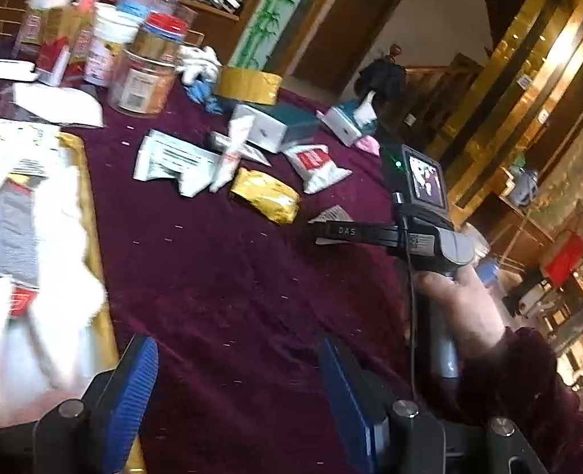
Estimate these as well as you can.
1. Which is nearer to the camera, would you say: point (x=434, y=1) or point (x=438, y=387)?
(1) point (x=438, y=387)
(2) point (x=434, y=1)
1
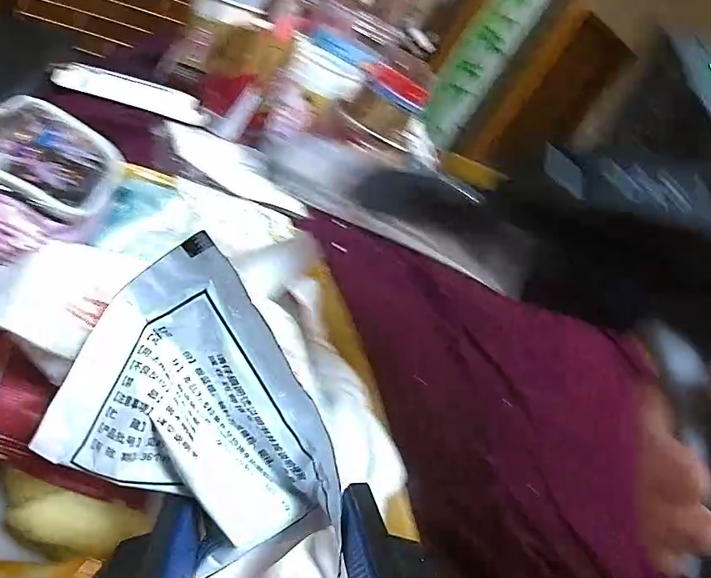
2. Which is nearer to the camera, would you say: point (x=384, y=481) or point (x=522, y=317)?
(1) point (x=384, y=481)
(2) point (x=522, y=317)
1
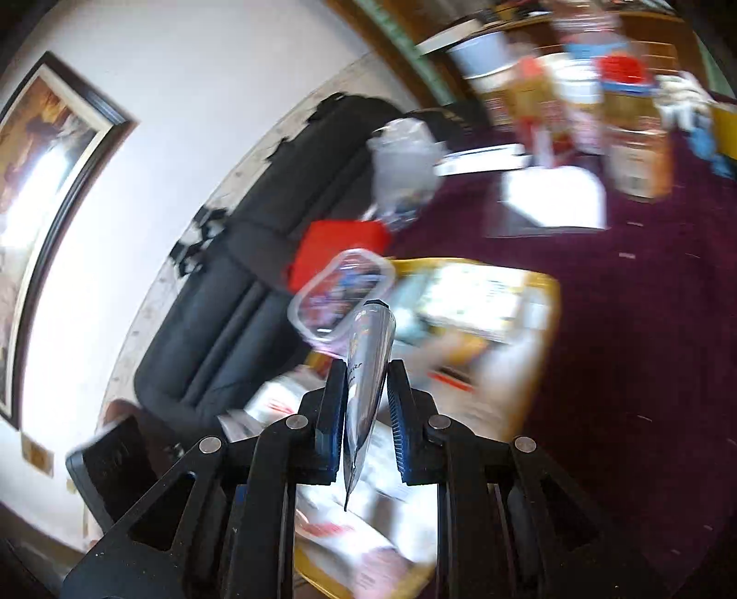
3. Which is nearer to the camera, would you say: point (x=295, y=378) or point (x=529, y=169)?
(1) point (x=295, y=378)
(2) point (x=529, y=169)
1
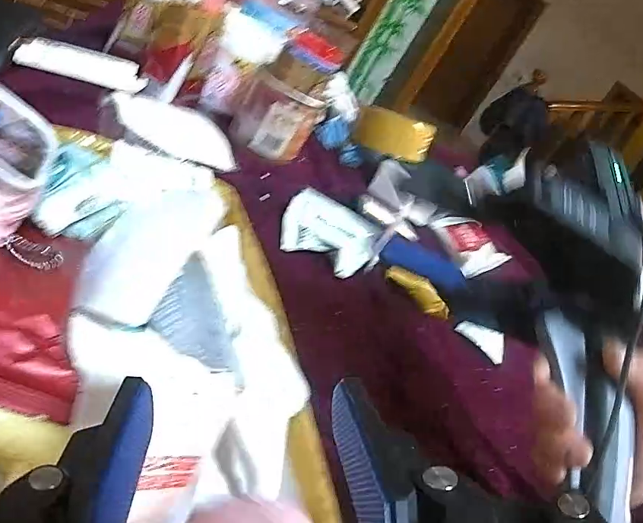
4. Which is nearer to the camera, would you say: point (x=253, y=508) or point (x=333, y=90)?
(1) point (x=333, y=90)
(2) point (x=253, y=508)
2
